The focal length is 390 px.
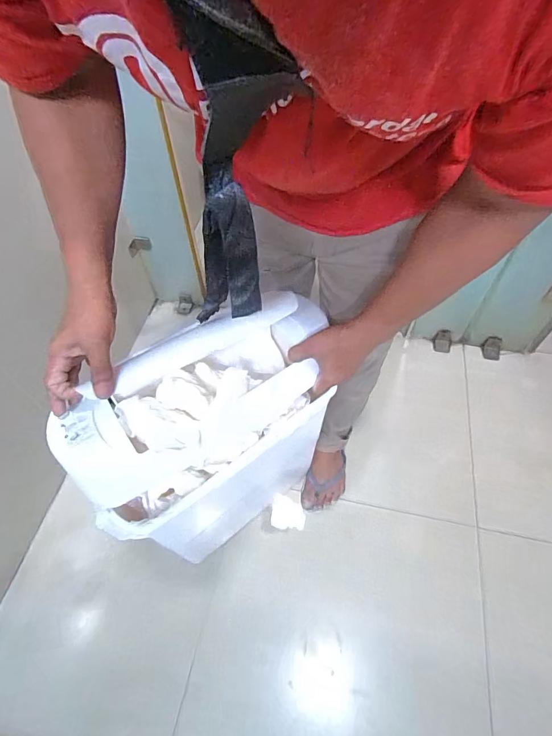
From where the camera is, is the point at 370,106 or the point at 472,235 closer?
the point at 370,106

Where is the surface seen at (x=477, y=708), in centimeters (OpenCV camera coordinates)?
(38.5, 65.1, 74.8)

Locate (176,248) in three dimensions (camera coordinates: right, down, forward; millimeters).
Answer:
(-349, -417, 1369)

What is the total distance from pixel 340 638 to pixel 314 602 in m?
0.084

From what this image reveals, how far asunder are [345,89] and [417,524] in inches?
38.74

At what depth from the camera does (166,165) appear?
4.262 ft

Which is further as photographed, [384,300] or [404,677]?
[404,677]

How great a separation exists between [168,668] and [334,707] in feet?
1.112

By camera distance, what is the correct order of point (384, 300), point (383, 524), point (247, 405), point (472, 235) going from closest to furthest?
point (472, 235) → point (384, 300) → point (247, 405) → point (383, 524)

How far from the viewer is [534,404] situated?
1173 millimetres

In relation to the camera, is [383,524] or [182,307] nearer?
[383,524]

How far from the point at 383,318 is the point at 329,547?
0.674m

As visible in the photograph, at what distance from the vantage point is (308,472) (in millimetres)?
995

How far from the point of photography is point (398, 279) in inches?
18.16

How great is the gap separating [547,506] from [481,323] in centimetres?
53.6

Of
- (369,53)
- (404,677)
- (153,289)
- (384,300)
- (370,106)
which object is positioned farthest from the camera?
(153,289)

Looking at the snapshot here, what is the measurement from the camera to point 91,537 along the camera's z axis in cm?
92.3

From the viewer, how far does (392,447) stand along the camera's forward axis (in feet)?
3.637

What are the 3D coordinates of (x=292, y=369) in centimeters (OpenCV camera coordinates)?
(2.5, 0.3, 59.4)

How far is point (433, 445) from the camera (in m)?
1.108

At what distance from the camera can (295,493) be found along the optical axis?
1001mm

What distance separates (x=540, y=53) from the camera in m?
0.179

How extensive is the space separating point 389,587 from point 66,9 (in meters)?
1.044
